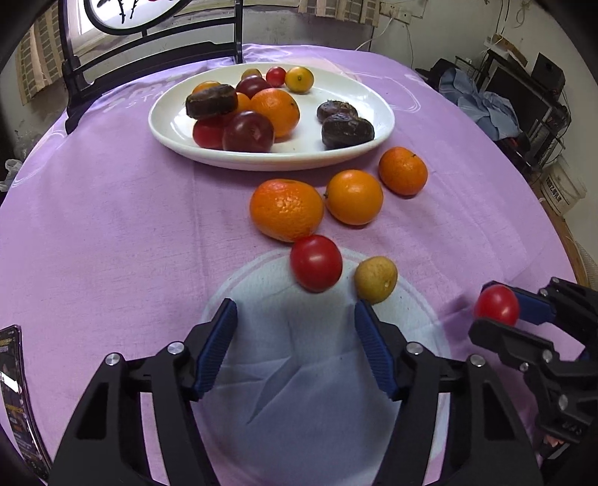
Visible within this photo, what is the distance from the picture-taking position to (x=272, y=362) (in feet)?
0.36

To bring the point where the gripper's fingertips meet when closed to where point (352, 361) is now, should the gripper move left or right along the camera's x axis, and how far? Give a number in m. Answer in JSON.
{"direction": "right", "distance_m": 0.032}

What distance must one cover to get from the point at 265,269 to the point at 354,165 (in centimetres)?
12.3

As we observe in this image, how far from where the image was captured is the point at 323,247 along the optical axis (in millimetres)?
120

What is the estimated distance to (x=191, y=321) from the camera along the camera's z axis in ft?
0.38

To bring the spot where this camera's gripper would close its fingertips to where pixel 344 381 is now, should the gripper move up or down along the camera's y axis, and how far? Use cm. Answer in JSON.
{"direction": "down", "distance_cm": 3.8}

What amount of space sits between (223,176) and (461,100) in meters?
1.09

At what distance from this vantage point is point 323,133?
167 millimetres

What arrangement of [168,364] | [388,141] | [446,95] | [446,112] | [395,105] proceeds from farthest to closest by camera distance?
[446,95]
[446,112]
[395,105]
[388,141]
[168,364]

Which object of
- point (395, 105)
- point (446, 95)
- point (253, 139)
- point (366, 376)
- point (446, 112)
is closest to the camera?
point (366, 376)

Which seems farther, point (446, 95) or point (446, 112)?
point (446, 95)

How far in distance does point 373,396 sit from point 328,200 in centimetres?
12.2

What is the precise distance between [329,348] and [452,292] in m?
0.10

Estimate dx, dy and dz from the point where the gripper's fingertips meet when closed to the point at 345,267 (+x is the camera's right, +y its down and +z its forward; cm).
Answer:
(3.1, -2.1, 1.0)

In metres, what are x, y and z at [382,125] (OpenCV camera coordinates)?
(0.085, -0.118, 0.193)

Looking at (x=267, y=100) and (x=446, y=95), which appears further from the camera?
(x=446, y=95)

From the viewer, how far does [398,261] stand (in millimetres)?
146

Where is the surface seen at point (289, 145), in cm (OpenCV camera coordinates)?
(-0.5, -8.7, 18.6)

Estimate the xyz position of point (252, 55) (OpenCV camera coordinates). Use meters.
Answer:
(-0.088, -0.391, 0.346)

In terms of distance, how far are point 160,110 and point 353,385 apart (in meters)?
0.28

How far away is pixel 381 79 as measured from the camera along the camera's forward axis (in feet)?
1.05

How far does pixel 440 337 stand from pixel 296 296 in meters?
0.10

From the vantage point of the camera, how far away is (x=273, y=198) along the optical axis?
121 millimetres

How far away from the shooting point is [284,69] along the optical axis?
261 mm

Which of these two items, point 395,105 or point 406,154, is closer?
point 406,154

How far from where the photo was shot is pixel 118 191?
0.15 metres

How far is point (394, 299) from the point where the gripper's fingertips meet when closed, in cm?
6.2
